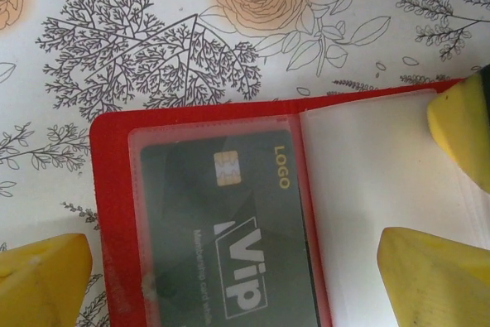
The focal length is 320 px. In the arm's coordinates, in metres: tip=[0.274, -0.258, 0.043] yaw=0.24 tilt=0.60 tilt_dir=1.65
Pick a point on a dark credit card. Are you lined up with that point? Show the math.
Dark credit card: at (231, 256)
Where the gripper would land if lowered straight down: (229, 238)
Offset right in the image ≈ 0.001 m
Offset up in the image ≈ -0.005 m
Image right, in the arm's axes = (cos(yaw), sin(yaw)) = (cos(0.24), sin(0.24)) = (0.971, 0.238)
Image up, in the arm's axes = (-sin(yaw), cos(yaw)) = (-0.238, 0.971)
Move = offset right × image right + offset up × image up = 0.001 × (0.971, 0.238) + (-0.005) × (-0.238, 0.971) = (0.002, -0.005) m
Target = tip + move = (0.274, -0.258) + (0.002, -0.005) = (0.276, -0.263) m
Length of the move = √(0.002² + (-0.005)²) = 0.005 m
Lined up (within 0.02 m)? 0.005 < 0.02, so yes
